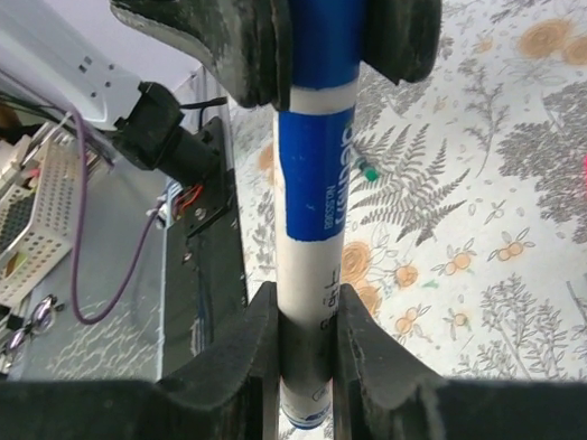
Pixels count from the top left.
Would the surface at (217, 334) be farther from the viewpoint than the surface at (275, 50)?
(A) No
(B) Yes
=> B
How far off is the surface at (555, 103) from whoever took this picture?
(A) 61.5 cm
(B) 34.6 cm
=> B
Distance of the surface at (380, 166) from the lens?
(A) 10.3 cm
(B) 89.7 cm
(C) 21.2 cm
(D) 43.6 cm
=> D
